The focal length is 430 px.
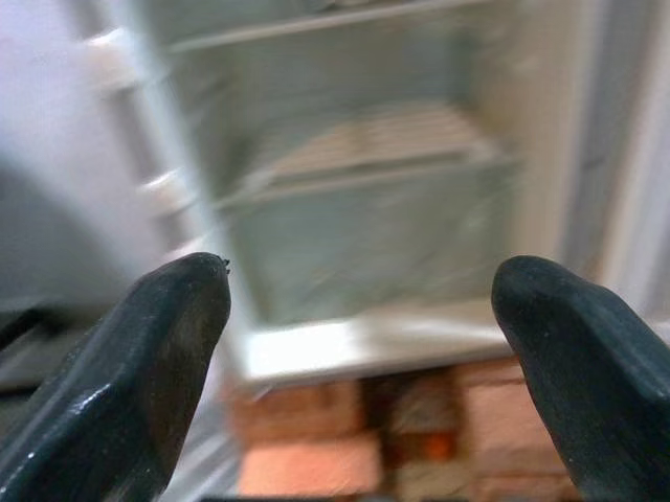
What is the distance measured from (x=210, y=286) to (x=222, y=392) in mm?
567

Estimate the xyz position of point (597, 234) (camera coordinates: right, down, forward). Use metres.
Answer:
(0.248, -0.014, 0.408)

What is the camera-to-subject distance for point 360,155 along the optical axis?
1.686 feet

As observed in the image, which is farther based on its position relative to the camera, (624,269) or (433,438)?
(433,438)

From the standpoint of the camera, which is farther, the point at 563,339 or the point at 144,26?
the point at 144,26

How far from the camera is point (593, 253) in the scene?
16.62 inches

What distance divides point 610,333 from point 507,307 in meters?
0.029

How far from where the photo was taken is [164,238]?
0.440 m

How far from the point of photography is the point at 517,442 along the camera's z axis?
0.503 metres

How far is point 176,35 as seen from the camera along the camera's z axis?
1.434 ft

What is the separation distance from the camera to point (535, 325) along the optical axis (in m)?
0.082

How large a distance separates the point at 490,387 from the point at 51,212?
2.990ft

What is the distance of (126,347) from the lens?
60 millimetres

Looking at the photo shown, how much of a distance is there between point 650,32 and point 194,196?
0.409 metres

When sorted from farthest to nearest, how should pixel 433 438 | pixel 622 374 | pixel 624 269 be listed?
pixel 433 438 > pixel 624 269 > pixel 622 374

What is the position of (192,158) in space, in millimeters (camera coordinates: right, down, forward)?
(-153, -96, 449)

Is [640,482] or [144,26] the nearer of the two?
[640,482]

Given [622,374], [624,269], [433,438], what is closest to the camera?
[622,374]

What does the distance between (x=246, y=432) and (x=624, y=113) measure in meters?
0.617

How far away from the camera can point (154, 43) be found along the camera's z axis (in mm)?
394

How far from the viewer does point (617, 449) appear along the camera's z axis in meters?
0.062

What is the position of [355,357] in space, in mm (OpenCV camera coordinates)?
(23, 144, 575)
